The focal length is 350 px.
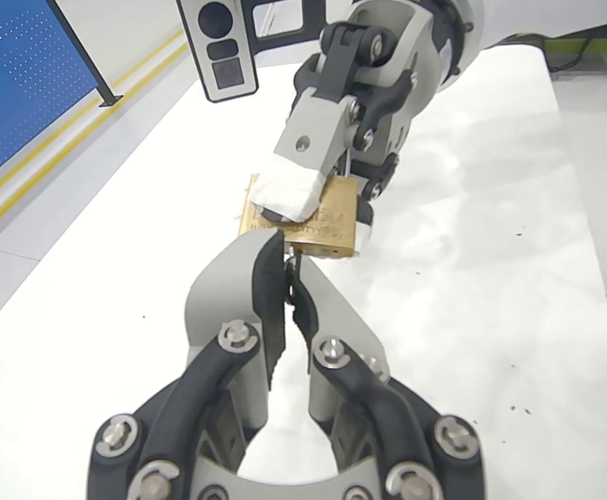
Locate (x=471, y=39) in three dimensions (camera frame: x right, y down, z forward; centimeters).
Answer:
(9.7, -12.2, 19.9)

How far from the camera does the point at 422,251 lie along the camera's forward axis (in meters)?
0.317

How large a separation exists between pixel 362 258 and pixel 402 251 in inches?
1.48

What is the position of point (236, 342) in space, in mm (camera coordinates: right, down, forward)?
(-15, 21, 77)

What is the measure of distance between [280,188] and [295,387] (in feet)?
0.609

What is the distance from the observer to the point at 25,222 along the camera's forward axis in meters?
1.649

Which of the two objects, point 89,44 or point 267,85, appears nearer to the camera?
point 267,85

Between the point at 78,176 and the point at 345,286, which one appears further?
the point at 78,176

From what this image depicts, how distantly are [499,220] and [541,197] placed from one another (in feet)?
0.165

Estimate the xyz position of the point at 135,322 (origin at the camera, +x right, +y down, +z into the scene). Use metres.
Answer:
(-0.164, 0.071, 0.330)

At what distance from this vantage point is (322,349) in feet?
0.282

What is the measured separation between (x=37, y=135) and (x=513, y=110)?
247.9 centimetres

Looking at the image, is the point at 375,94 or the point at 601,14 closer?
the point at 375,94

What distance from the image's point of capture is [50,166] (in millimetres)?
1935

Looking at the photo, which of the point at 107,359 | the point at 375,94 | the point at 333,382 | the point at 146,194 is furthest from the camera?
the point at 146,194

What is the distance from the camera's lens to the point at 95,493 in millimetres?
60

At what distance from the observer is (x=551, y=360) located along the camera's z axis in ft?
0.769

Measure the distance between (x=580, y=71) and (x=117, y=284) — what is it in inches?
80.75

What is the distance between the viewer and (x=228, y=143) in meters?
0.507

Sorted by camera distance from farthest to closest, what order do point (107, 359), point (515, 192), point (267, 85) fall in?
point (267, 85), point (515, 192), point (107, 359)

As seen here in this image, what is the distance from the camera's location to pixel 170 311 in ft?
1.086

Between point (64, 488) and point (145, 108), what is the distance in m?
2.415

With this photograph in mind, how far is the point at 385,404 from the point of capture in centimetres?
7.4
